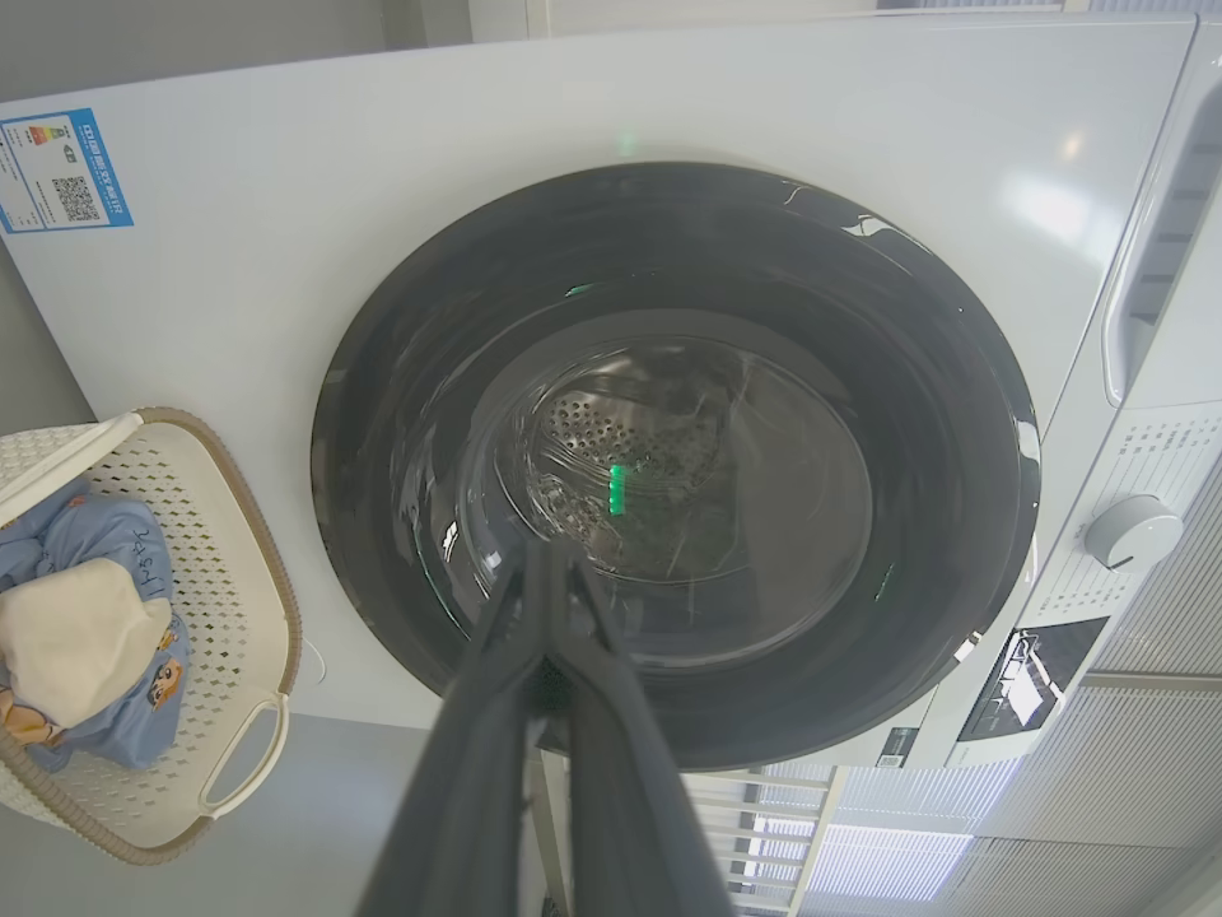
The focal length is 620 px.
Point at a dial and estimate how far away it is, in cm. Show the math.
Position in the image: (1134, 529)
Opposite edges: (1098, 560), (1169, 507)
Span in pixels = sqrt((1169 - 1098)^2 + (560 - 507)^2) = 89 px
Actual span: about 5.3 cm
Distance = focal length * actual span / span in pixels = 620 * 5.3 / 89 = 36.9 cm
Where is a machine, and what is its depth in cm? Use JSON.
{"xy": [257, 229], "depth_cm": 36.4}
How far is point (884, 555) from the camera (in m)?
0.422
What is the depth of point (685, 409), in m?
0.447
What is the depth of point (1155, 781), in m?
1.829
